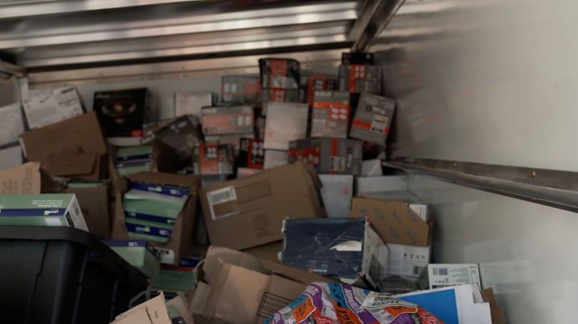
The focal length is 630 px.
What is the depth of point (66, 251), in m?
1.46
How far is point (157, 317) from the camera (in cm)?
127.0
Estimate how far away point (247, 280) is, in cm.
158.2
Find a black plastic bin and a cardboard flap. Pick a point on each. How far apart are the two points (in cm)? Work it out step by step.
Black plastic bin: at (27, 281), depth ≈ 146.2 cm
Cardboard flap: at (393, 220), depth ≈ 201.1 cm
Difference across the image ≈ 101.8 cm
Depth difference = 201.1 - 146.2 = 54.9 cm
Distance = √(difference across the image² + depth difference²) = √(101.8² + 54.9²) = 115.7 cm
